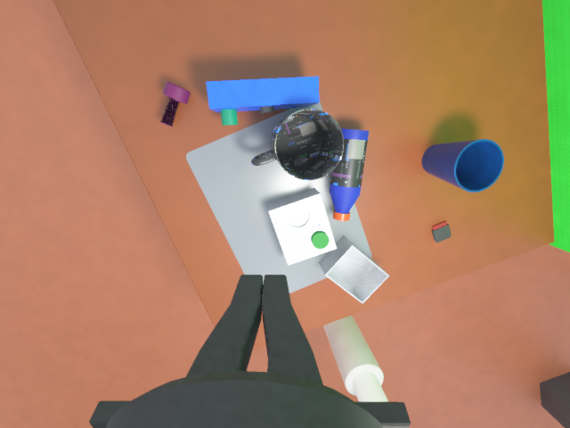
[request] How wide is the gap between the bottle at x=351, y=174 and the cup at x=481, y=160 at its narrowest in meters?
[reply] 0.119 m
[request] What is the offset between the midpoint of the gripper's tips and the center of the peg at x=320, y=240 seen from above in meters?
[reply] 0.159 m
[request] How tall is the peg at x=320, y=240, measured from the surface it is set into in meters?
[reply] 0.012 m
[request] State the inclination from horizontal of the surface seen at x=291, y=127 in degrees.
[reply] 0°
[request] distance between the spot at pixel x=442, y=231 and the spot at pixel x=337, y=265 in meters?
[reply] 0.219 m
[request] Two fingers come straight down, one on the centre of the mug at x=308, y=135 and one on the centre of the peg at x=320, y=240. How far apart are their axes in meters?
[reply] 0.166 m
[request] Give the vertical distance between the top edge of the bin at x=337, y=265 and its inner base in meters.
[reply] 0.051 m
